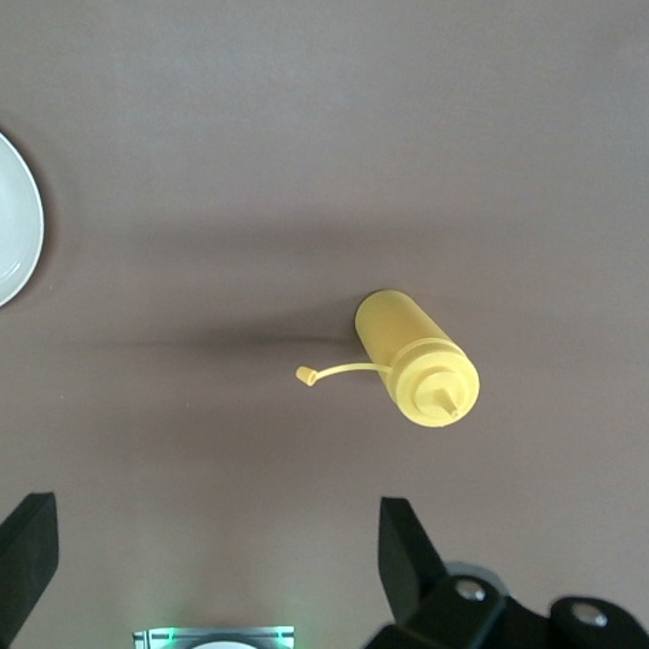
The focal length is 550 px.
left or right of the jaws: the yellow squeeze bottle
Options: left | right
right
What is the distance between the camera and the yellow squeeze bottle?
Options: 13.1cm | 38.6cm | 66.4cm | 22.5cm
38.6cm
